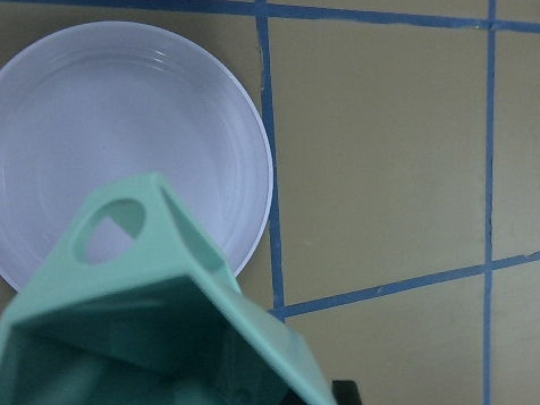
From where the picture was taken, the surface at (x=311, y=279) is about 44.7 cm away.
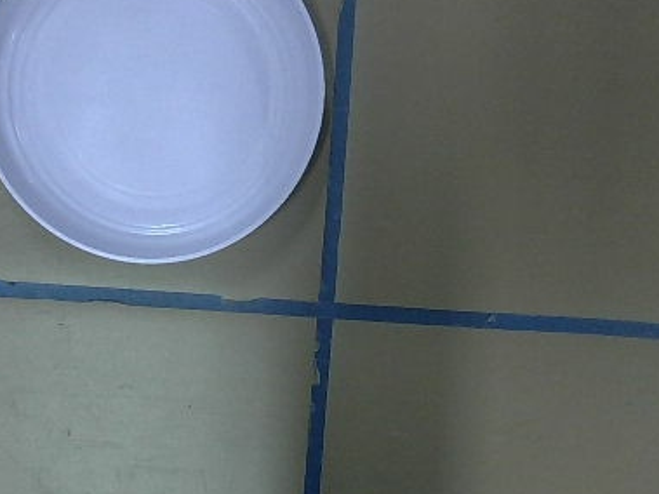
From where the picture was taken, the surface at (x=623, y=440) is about 51.8 cm away.
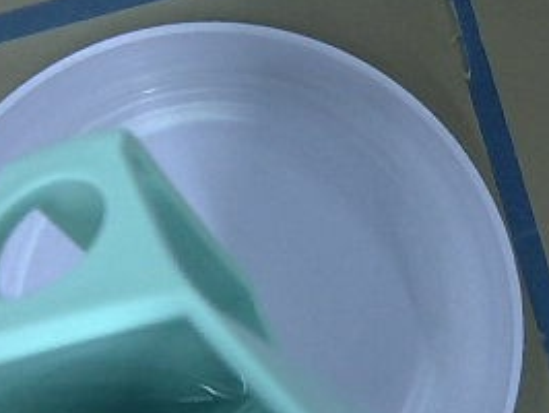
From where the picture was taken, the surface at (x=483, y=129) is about 33.6 cm away.
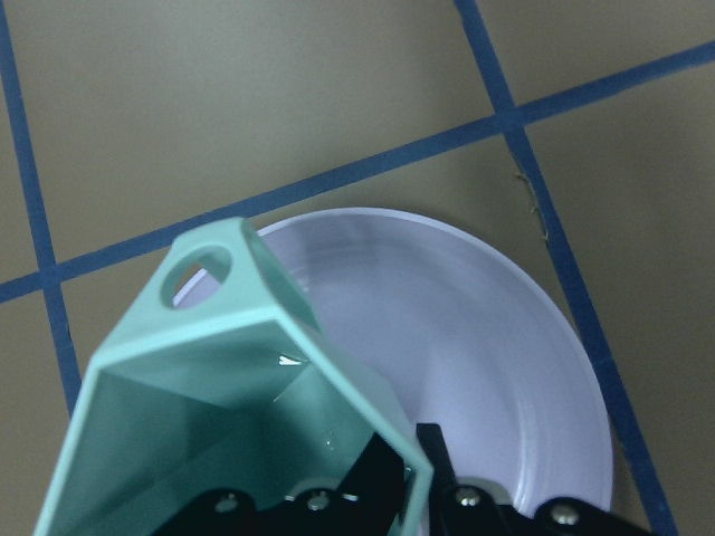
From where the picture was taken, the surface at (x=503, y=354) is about 22.0 cm away.
